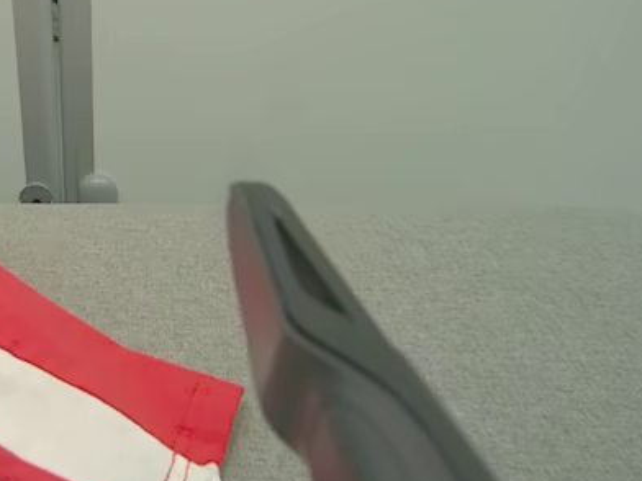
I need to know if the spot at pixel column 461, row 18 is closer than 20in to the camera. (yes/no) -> No.
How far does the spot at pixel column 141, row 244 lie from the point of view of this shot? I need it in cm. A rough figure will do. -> Around 45cm.
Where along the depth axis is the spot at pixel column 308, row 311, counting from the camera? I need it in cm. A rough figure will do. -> Around 9cm.
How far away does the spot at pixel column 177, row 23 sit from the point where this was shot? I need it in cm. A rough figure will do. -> Around 74cm.
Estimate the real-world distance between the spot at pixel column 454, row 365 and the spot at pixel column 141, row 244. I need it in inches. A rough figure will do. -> Around 7in.
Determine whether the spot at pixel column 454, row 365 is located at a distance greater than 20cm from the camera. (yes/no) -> Yes.
